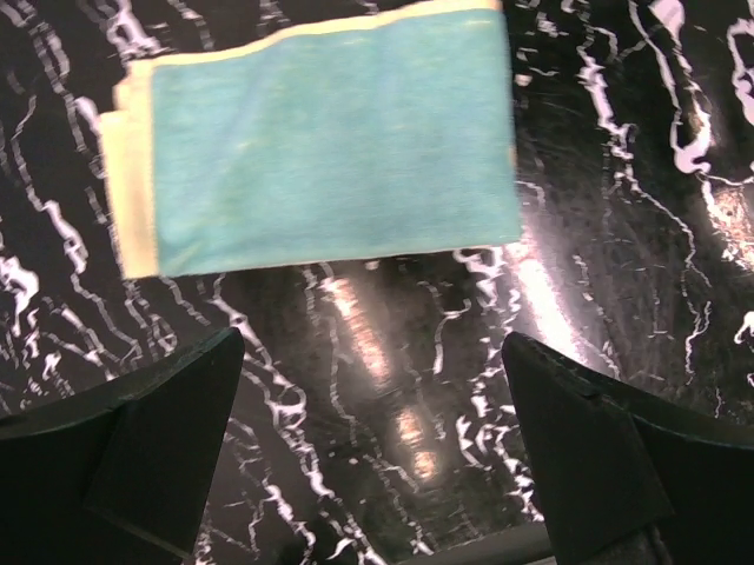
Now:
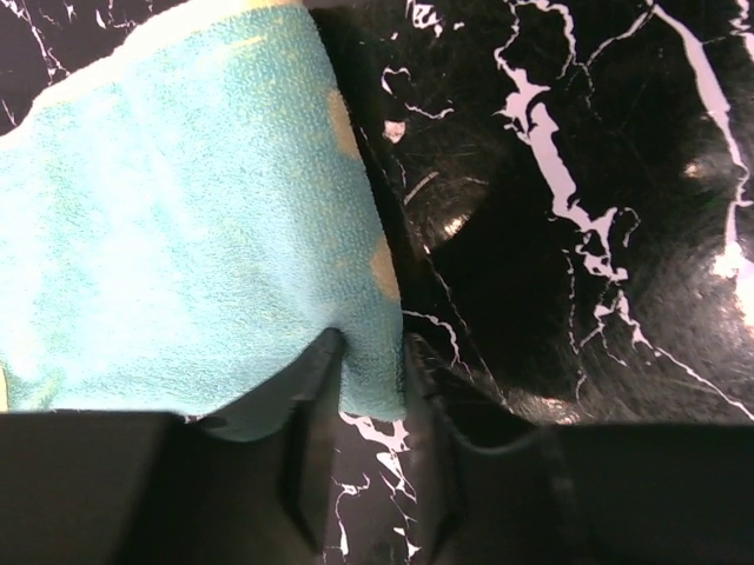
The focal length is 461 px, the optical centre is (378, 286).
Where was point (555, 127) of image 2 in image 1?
[606, 85]
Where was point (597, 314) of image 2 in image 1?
[617, 178]
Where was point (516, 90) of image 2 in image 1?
[586, 66]
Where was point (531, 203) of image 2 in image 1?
[590, 120]
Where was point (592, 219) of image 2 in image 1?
[617, 129]
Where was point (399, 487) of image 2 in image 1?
[490, 306]
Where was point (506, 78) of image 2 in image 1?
[581, 60]
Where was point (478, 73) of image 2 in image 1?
[571, 57]
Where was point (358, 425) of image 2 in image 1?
[466, 263]
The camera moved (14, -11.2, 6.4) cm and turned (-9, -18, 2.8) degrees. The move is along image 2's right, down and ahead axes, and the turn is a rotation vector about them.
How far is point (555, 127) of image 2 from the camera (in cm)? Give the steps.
Same point in image 1: (606, 85)
Lens distortion: small
Without the rotation = (606, 85) rotated by (9, 18, -2.8) degrees = (852, -100)
Shift in x = 852 - 555 = 297 px
Pixels from centre = 852 - 378 = 474 px
Depth = (focal length * move right - pixels from centre * move ahead) / shift = (461 * 14 - 474 * 6.4) / 297 = (6454 - 3033.6) / 297 = 3420.4 / 297 = 11.5 cm
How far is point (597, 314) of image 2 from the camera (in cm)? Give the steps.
Same point in image 1: (617, 178)
Lens distortion: small
Without the rotation = (617, 178) rotated by (9, 18, -2.8) degrees = (861, 35)
Shift in y = 35 - 314 = -279 px
Pixels from centre = 35 - 286 = -251 px
Depth = (focal length * move down - pixels from centre * move ahead) / shift = (461 * (-11.2) - (-251) * 6.4) / (-279) = (-5163.2 - (-1606.4)) / (-279) = -3556.8 / (-279) = 12.7 cm
